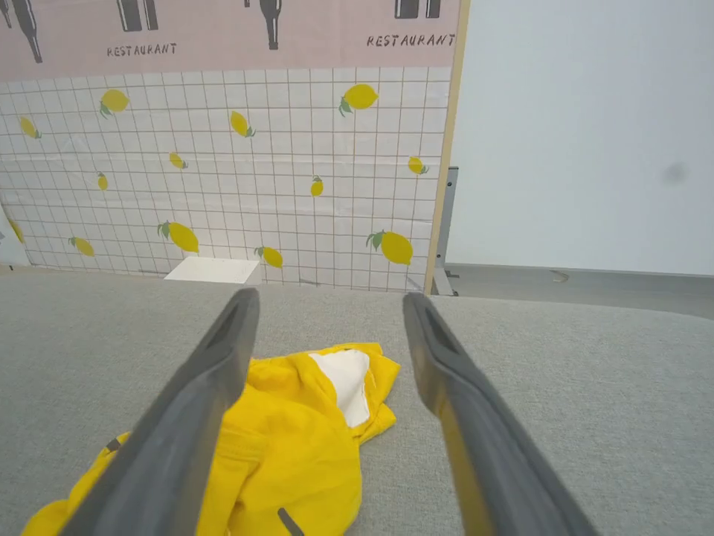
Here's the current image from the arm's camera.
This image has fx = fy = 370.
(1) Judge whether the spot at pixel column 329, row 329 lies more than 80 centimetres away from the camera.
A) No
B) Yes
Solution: A
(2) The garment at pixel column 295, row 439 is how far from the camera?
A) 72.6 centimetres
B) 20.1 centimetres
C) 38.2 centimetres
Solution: B
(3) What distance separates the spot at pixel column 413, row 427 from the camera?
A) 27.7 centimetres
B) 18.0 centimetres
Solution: A
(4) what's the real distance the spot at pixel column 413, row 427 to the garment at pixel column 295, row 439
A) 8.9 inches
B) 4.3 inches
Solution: B
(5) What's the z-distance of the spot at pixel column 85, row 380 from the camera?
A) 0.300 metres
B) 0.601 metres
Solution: A
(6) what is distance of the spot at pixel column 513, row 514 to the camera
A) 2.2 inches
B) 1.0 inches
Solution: A
